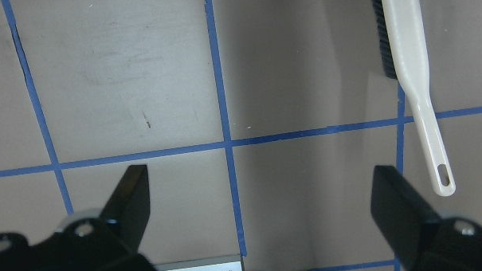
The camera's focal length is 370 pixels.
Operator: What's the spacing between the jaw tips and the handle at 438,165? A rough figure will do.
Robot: 37 cm
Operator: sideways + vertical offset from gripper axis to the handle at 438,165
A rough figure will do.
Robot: right 23 cm, down 11 cm
